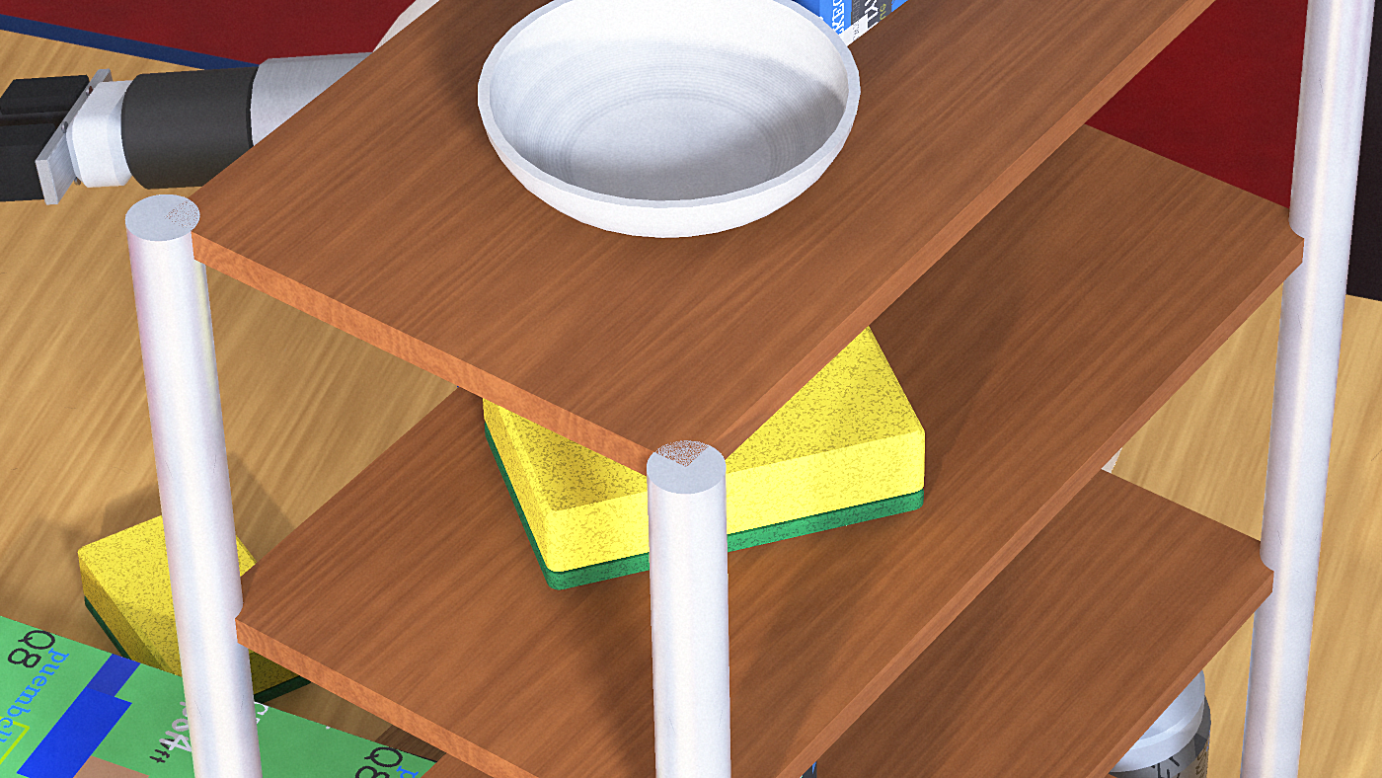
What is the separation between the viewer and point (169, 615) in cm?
186.1

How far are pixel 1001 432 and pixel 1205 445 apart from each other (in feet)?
2.124

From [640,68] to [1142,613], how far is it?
0.337 meters

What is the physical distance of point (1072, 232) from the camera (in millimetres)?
1411

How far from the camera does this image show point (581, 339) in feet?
3.813

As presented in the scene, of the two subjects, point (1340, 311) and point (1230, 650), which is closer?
point (1340, 311)

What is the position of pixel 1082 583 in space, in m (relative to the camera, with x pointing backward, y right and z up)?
(-1.496, 0.127, -0.063)

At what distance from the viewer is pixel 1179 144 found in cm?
365.4

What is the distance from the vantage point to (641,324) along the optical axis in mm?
1166

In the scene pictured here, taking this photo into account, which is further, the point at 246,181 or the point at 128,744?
the point at 128,744

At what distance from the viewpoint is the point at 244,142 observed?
190.5cm

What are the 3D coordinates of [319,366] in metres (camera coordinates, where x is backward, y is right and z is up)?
(-2.025, -0.163, 0.010)

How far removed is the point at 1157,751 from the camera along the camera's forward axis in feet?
5.503

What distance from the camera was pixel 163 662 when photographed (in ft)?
6.041

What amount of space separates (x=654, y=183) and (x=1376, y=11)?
5.975 ft

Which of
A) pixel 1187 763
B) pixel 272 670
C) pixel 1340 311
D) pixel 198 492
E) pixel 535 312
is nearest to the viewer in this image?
pixel 535 312

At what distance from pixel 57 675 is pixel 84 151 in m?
0.246
